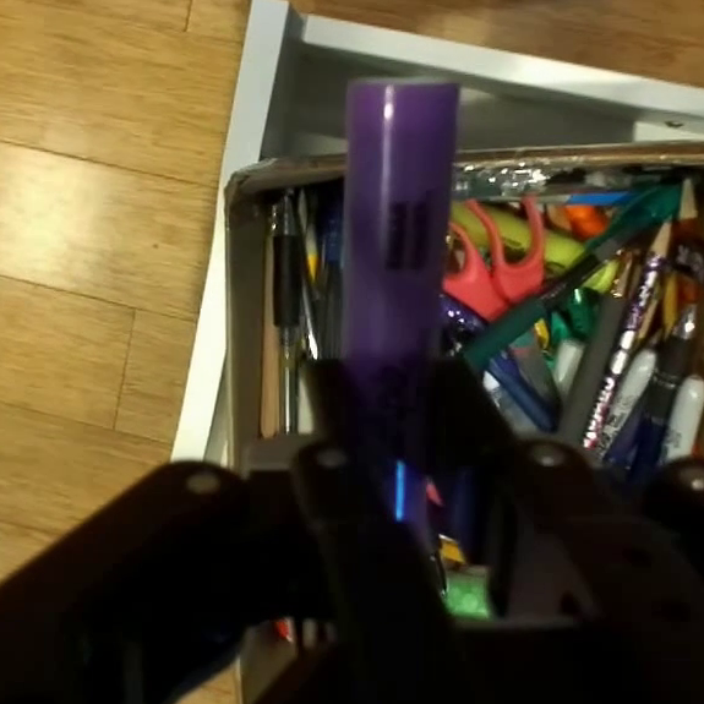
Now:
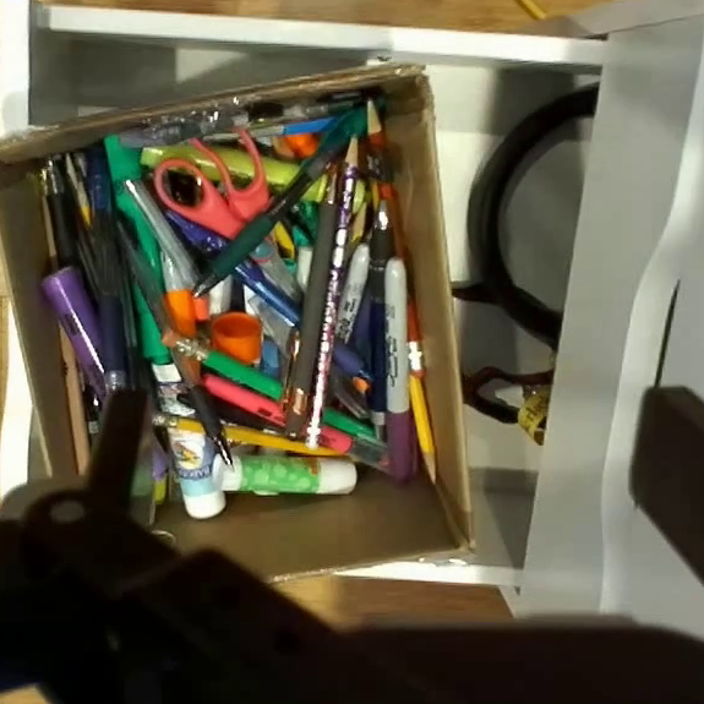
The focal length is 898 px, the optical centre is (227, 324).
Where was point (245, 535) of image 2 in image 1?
hidden
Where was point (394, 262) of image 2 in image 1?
[694, 381]
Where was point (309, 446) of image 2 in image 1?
hidden
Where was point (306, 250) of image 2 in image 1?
[569, 344]
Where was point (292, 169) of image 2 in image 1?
[573, 247]
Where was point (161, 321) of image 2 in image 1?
hidden
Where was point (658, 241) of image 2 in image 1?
out of view
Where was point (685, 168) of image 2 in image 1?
out of view
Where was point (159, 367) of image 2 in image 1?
hidden
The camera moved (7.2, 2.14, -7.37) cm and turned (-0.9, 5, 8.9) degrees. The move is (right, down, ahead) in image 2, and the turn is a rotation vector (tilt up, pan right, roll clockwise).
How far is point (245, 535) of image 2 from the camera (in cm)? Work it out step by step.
Same point in image 1: hidden, so can't triangulate
Depth by eye ≈ 48.7 cm
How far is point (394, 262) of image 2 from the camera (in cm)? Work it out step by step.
Same point in image 1: (694, 381)
Lens distortion: small
Corrected for the turn = (694, 381) rotated by (0.9, -5, -8.9) degrees = (601, 301)
Parallax in x = 601 - 394 = 207 px
Pixels from centre = 601 - 227 = 374 px
Depth = (focal length * move right - pixels from centre * move ahead) / parallax = (898 * 7.2 - 374 * (-7.37)) / 207 = (6465.6 - (-2756.38)) / 207 = 9221.98 / 207 = 44.6 cm
